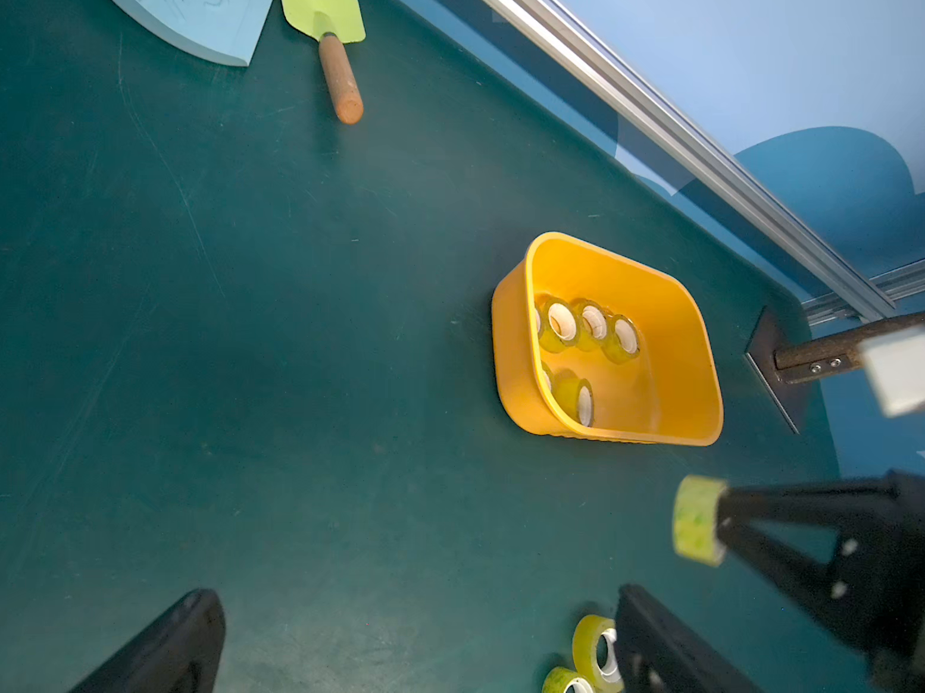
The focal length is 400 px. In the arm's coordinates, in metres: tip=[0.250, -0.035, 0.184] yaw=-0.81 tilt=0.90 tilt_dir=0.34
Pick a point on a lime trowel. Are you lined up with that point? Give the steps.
Lime trowel: at (321, 2)
Where the gripper would land if lowered straight down: (286, 536)
Offset right in the picture ~ -0.015 m, after correcting for the viewing angle (in raw pixels, the point is right of the landing spot)
Offset up in the picture ~ 0.408 m
Picture right, in the arm's axes = (cos(yaw), sin(yaw)) = (cos(-0.81), sin(-0.81)) = (0.689, -0.724)
Picture up, in the arm's axes = (-sin(yaw), cos(yaw)) = (0.724, 0.689)
Move = offset right * picture right + offset up * picture up = -0.015 * (0.689, -0.724) + 0.408 * (0.724, 0.689) = (0.285, 0.292) m
Goal = tip + move = (0.250, -0.035) + (0.285, 0.292) = (0.535, 0.257) m
Distance to move = sqrt(0.285**2 + 0.292**2) = 0.408 m
Lined up (within 0.02 m)? 0.408 >= 0.02, so no
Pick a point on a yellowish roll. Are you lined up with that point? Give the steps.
Yellowish roll: at (697, 545)
Where the gripper would land if lowered straight down: (286, 536)
Offset right in the picture ~ 0.181 m
Offset up in the picture ~ -0.001 m
Picture right, in the arm's axes = (cos(yaw), sin(yaw)) = (cos(-0.81), sin(-0.81)) = (0.689, -0.724)
Picture up, in the arm's axes = (-sin(yaw), cos(yaw)) = (0.724, 0.689)
Move = offset right * picture right + offset up * picture up = 0.181 * (0.689, -0.724) + (-0.001) * (0.724, 0.689) = (0.124, -0.132) m
Goal = tip + move = (0.250, -0.035) + (0.124, -0.132) = (0.374, -0.167) m
Distance to move = sqrt(0.124**2 + (-0.132)**2) = 0.181 m
Lined up (within 0.02 m)? 0.181 >= 0.02, so no
